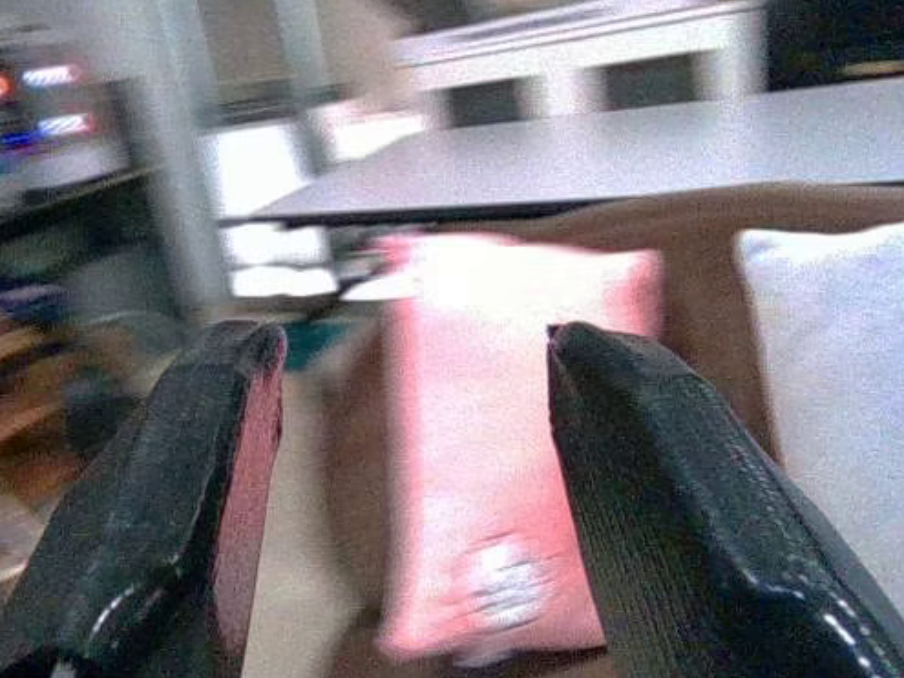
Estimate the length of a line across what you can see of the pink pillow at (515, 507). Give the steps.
Physical span ~ 34.7 cm
Edges: (510, 651), (526, 245)
Span in the image = sqrt((526 - 510)**2 + (651 - 245)**2) = 406 px
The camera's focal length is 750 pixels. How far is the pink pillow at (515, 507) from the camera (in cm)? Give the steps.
Distance from the camera = focal length * physical span / span in the image = 750 * 34.7 / 406 = 64.1 cm
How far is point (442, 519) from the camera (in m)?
0.625
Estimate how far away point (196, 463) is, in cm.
6.4
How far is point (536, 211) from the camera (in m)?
0.966
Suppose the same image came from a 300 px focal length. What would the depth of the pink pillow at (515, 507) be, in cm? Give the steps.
Distance from the camera = focal length * physical span / span in the image = 300 * 34.7 / 406 = 25.6 cm
